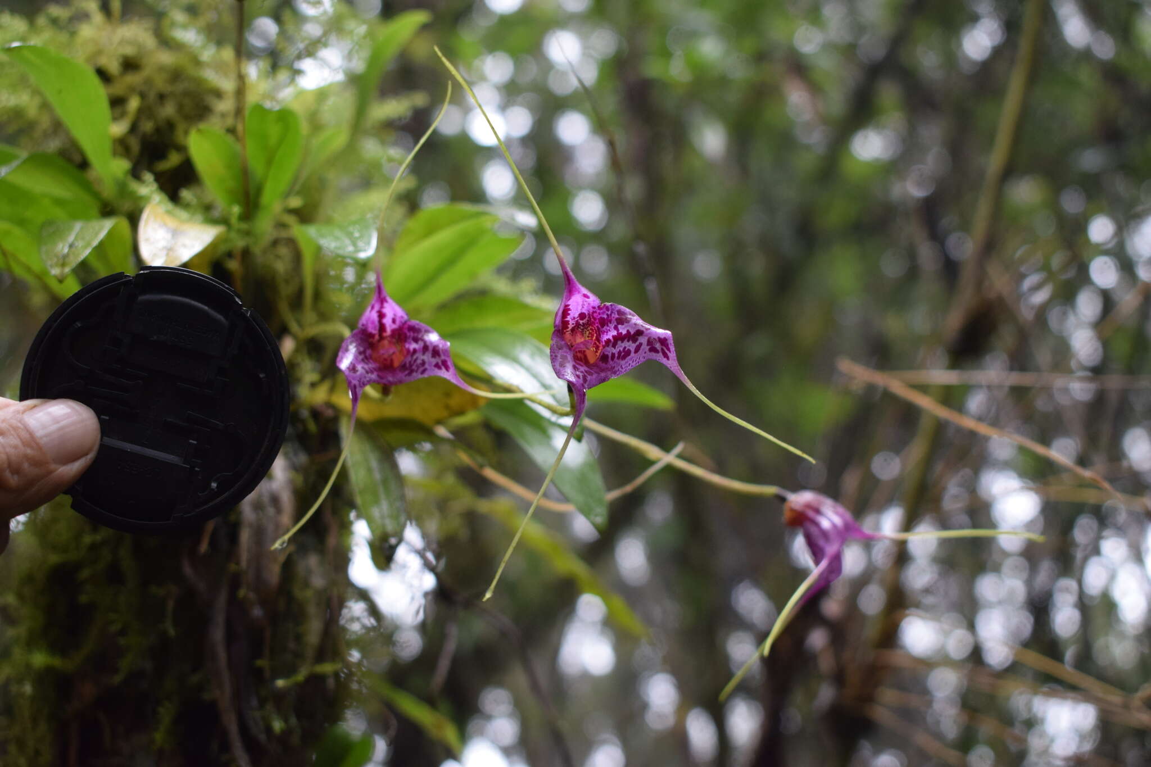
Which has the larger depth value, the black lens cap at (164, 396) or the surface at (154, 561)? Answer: I'd go with the surface at (154, 561).
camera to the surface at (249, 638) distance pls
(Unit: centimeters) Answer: Looks like 22.6 centimeters.
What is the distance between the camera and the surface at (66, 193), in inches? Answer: I'd say 9.2 inches.
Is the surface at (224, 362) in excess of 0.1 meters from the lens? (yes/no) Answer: yes
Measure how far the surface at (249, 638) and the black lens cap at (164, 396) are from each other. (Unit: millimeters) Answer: It's about 86 millimeters.
